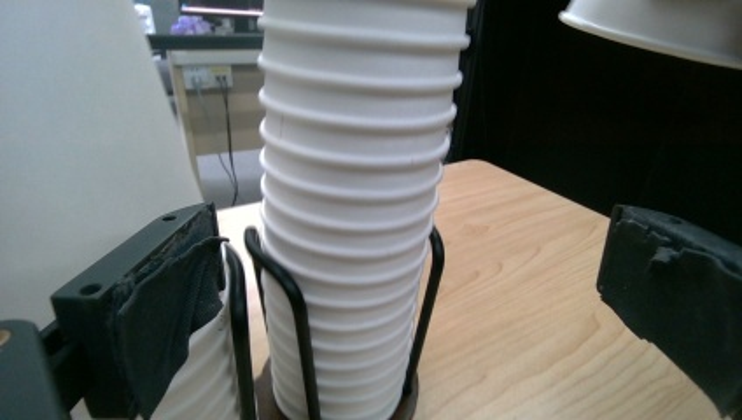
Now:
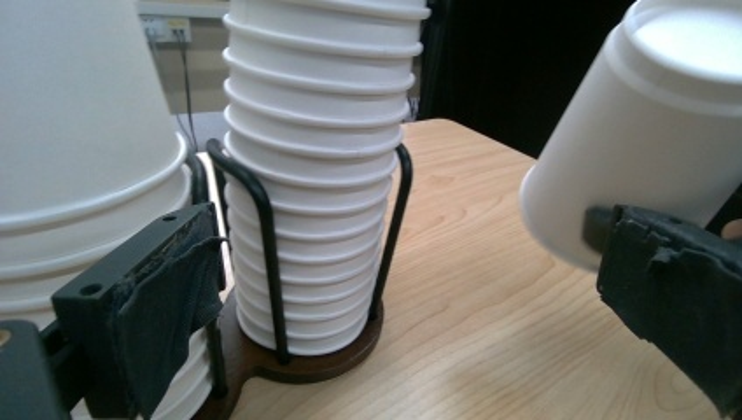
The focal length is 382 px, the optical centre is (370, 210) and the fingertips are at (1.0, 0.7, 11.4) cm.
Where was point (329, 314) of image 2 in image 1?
[363, 380]
